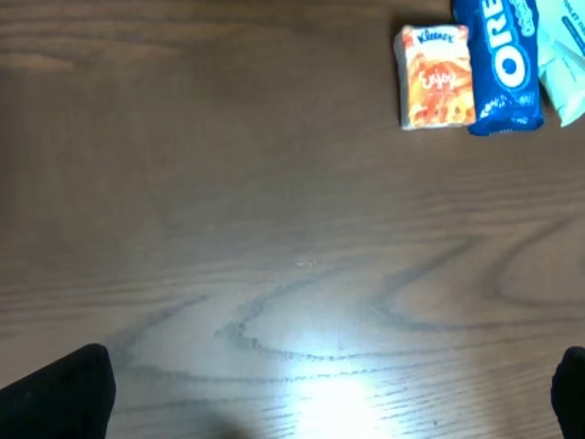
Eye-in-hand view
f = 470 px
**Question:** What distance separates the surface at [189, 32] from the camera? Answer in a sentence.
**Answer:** From the lens, the surface at [189, 32] is about 34.8 cm away.

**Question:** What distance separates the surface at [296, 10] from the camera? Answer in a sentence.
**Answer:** From the lens, the surface at [296, 10] is about 35.1 cm away.

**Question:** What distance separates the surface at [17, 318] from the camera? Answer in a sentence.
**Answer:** From the lens, the surface at [17, 318] is about 35.7 cm away.

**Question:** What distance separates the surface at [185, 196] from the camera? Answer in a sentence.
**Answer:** From the lens, the surface at [185, 196] is about 35.6 cm away.

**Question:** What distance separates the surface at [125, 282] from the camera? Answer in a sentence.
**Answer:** From the lens, the surface at [125, 282] is about 35.9 cm away.

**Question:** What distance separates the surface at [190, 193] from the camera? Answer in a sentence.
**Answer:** From the lens, the surface at [190, 193] is about 35.6 cm away.

